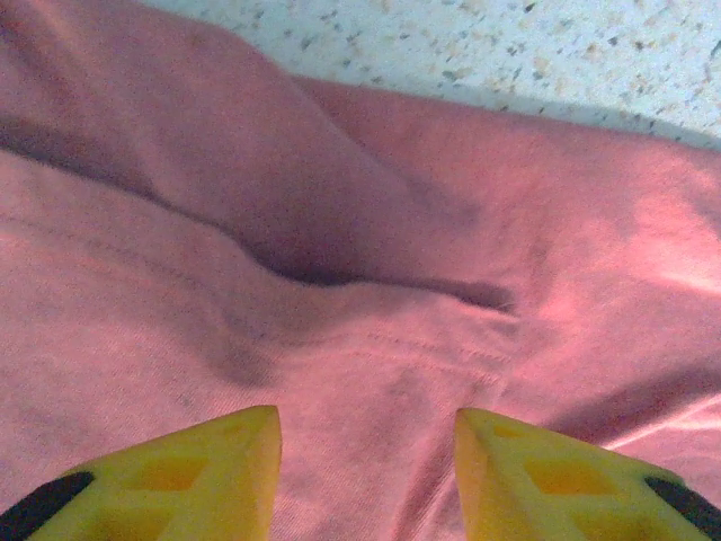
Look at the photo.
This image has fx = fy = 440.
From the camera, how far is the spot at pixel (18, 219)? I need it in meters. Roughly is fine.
0.11
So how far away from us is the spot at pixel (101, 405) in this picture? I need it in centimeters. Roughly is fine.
12
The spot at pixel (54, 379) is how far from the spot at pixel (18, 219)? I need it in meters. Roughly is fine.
0.05
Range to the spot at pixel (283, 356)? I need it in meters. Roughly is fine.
0.12
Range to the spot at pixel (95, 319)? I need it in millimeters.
119
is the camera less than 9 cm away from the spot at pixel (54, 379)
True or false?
False.
